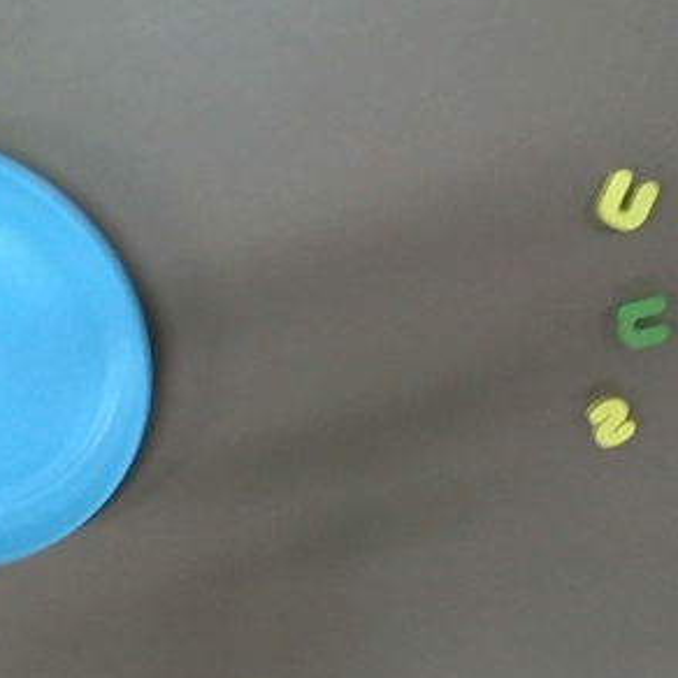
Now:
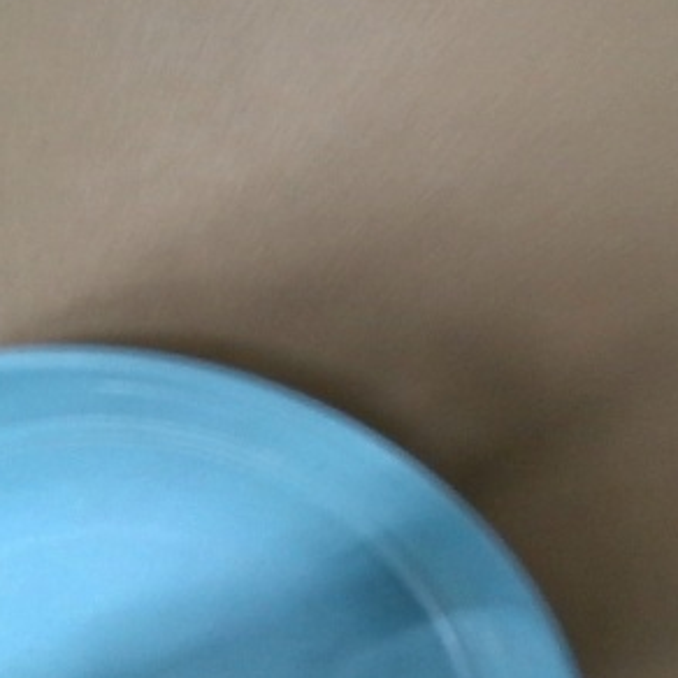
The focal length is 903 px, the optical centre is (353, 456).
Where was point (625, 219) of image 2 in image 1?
[202, 131]
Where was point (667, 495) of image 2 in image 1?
[213, 264]
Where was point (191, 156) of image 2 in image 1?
[6, 63]
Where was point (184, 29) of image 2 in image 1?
[9, 5]
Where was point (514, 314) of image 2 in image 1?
[147, 165]
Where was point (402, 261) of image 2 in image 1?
[98, 130]
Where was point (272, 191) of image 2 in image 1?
[42, 87]
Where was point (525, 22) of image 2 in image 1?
[163, 34]
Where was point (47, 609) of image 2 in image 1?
out of view
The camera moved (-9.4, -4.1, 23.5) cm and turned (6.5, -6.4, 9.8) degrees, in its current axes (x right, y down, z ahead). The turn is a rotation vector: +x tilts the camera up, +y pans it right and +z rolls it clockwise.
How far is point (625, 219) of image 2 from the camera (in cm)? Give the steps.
Same point in image 1: (202, 131)
Lens distortion: small
Without the rotation = (202, 131) rotated by (-6.5, 6.4, -9.8) degrees = (265, 266)
Disparity in x = 265 - 625 = -360 px
Pixels from centre = 265 - 353 = -88 px
Depth = (focal length * move right - pixels from centre * move ahead) / disparity = (903 * (-9.4) - (-88) * 23.5) / (-360) = (-8488.2 - (-2068)) / (-360) = -6420.2 / (-360) = 17.8 cm
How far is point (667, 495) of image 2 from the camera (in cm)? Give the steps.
Same point in image 1: (213, 264)
Lens distortion: small
Without the rotation = (213, 264) rotated by (-6.5, 6.4, -9.8) degrees = (295, 388)
Disparity in x = 295 - 667 = -372 px
Pixels from centre = 295 - 353 = -58 px
Depth = (focal length * move right - pixels from centre * move ahead) / disparity = (903 * (-9.4) - (-58) * 23.5) / (-372) = (-8488.2 - (-1363)) / (-372) = -7125.2 / (-372) = 19.2 cm
